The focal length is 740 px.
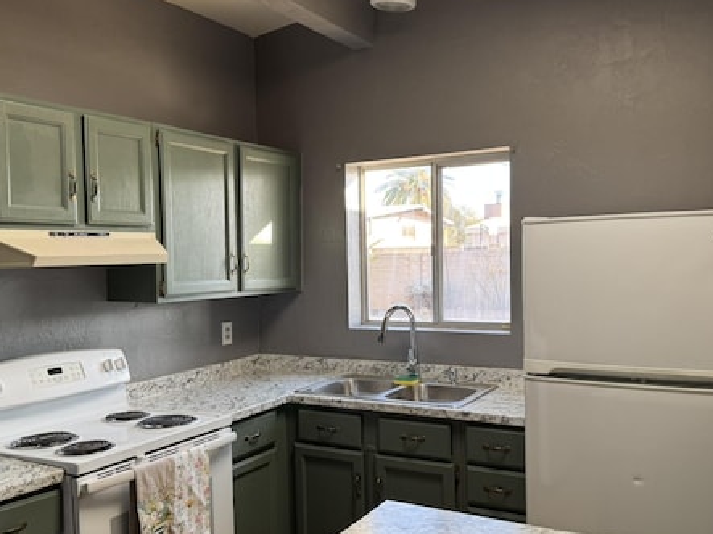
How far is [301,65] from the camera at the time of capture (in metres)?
4.01

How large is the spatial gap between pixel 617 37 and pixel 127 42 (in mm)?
2160

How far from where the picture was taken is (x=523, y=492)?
9.51 ft

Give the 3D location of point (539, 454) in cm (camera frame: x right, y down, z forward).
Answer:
(68, 70, 276)

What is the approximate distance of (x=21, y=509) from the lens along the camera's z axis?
209 cm

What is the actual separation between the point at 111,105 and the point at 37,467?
5.47 ft

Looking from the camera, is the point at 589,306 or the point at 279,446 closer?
the point at 589,306

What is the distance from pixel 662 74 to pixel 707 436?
5.14 ft

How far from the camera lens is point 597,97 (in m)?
3.33

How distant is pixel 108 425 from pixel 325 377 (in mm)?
1331

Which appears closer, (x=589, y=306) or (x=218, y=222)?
(x=589, y=306)

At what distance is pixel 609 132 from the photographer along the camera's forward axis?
331 cm

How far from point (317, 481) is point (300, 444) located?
0.61 ft

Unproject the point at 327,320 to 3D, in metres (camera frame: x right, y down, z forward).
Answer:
(-0.16, 0.29, 3.98)

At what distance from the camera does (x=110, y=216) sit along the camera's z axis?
2.81 meters

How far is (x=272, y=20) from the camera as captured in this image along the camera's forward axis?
12.8 ft

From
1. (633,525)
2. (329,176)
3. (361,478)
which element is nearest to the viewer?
(633,525)

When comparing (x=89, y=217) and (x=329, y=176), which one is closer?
(x=89, y=217)

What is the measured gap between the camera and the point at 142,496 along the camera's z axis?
2.38 meters

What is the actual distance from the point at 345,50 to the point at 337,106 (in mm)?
289

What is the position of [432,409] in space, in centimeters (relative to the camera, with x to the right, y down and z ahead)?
(31, 59, 306)

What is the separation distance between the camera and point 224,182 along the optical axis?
3.44 metres

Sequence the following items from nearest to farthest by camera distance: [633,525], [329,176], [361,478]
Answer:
[633,525], [361,478], [329,176]
